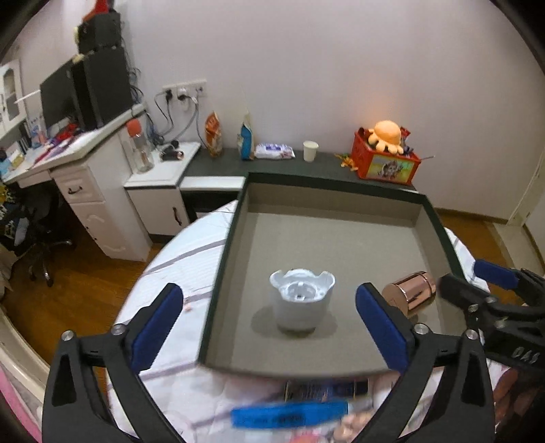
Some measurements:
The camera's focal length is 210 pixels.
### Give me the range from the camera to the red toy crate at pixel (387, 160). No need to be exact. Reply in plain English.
In camera coordinates, the red toy crate at pixel (387, 160) has a depth of 84 centimetres.

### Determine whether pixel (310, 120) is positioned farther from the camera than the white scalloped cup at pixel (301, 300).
yes

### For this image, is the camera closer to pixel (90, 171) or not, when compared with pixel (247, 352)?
no

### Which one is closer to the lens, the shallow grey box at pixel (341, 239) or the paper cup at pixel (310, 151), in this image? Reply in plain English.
Of the shallow grey box at pixel (341, 239) and the paper cup at pixel (310, 151), the shallower in depth is the shallow grey box.

